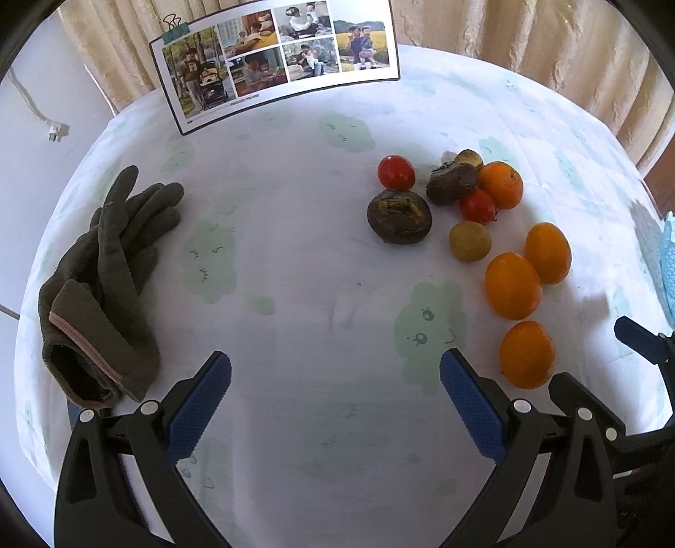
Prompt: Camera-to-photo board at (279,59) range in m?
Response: Roughly 0.217 meters.

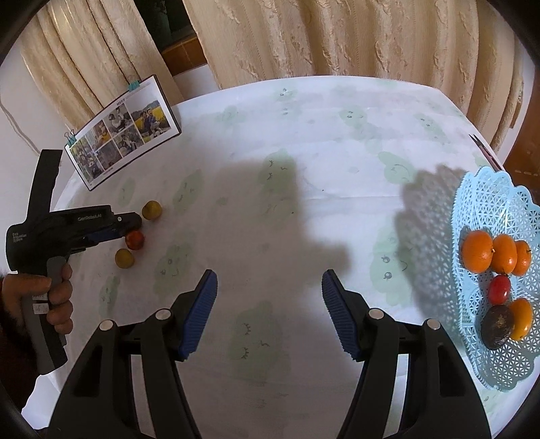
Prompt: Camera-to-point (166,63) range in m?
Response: Roughly 0.520 meters.

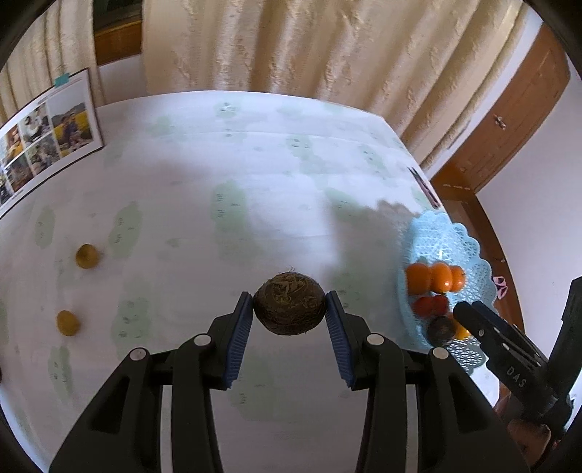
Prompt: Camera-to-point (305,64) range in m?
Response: Roughly 0.508 meters.

